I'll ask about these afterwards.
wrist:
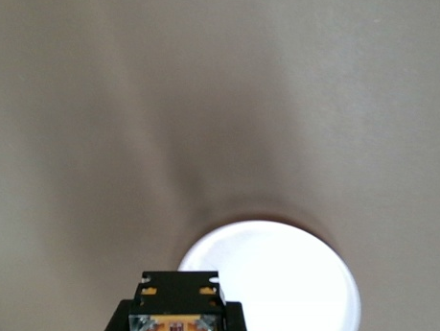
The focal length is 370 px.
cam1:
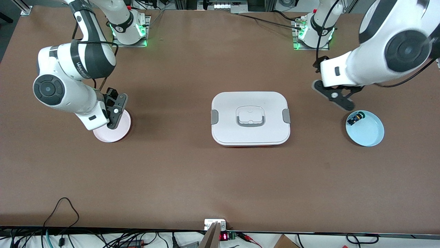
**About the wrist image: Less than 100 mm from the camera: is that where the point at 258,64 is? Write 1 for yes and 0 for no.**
0

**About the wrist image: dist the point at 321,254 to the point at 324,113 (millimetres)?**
The actual distance between the point at 321,254 and the point at 324,113 is close to 135 mm.

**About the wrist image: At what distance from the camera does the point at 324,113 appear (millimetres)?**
The estimated depth of the point at 324,113 from the camera is 341 mm.

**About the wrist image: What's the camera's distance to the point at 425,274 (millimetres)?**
The point at 425,274 lies at roughly 352 mm from the camera.

